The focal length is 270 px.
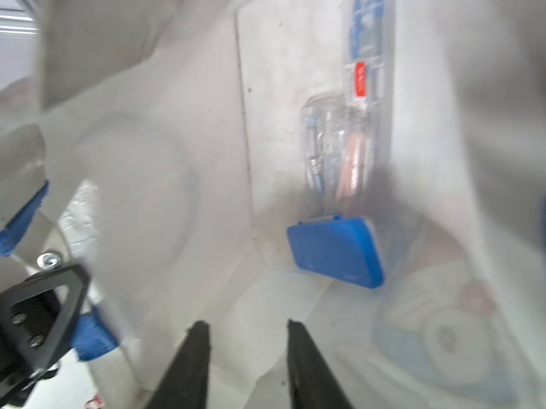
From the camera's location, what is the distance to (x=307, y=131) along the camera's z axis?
244 millimetres

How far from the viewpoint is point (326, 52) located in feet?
0.653

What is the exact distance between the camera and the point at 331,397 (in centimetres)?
6.7

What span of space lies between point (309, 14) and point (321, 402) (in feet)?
0.701

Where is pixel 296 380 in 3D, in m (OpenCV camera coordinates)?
(0.006, 0.049, 0.083)

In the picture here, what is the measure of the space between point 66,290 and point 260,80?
0.739 feet

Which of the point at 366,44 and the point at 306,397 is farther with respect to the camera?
the point at 366,44

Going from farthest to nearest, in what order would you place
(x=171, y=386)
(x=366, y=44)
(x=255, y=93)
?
(x=255, y=93), (x=366, y=44), (x=171, y=386)

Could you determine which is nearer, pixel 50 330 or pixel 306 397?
pixel 306 397

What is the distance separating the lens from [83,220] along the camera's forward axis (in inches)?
7.11

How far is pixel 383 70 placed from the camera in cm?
17.7

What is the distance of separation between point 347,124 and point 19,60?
69.7 cm

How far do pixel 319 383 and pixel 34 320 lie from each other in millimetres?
227

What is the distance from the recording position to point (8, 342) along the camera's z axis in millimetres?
185

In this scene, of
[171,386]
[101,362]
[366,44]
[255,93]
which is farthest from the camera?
[255,93]

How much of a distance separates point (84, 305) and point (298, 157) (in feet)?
0.715

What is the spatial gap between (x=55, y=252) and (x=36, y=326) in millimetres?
57

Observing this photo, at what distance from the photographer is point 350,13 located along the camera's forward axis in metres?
0.174

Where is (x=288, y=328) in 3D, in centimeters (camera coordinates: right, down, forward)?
(0.5, 4.2, 10.2)

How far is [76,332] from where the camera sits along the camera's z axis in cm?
19.4

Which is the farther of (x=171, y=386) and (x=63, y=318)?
(x=63, y=318)

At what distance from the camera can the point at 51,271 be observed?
0.181 metres

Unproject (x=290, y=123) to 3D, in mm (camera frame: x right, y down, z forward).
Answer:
(16, -73, 251)
